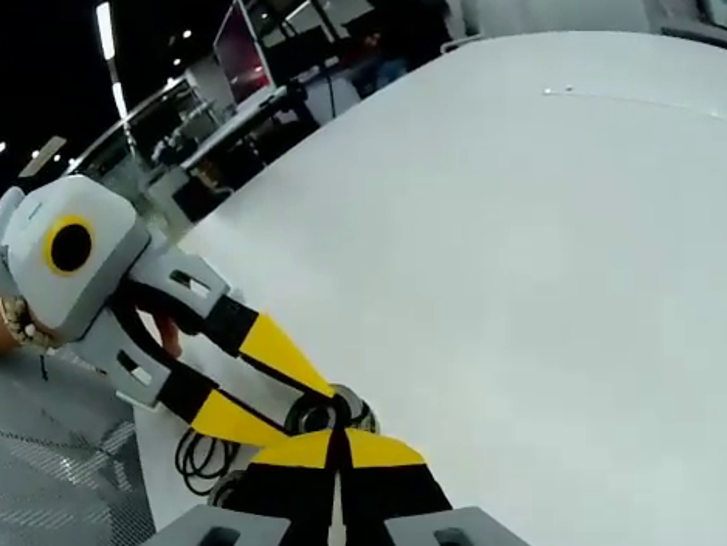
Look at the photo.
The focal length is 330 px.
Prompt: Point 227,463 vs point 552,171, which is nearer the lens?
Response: Point 227,463.

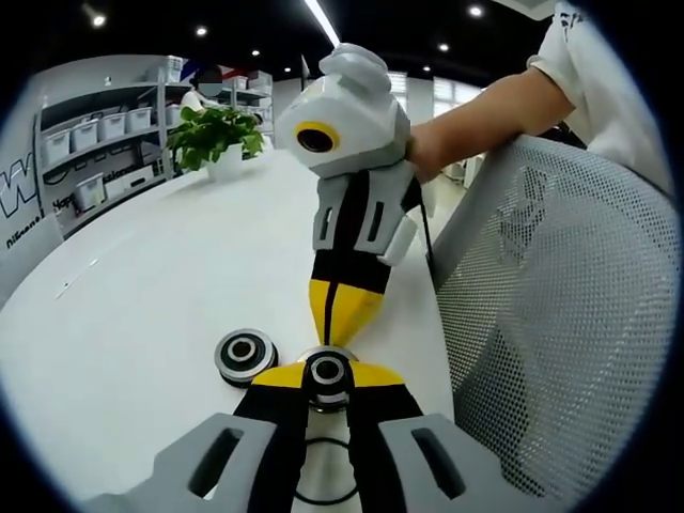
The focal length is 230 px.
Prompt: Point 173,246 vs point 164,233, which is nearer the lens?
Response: Point 173,246.

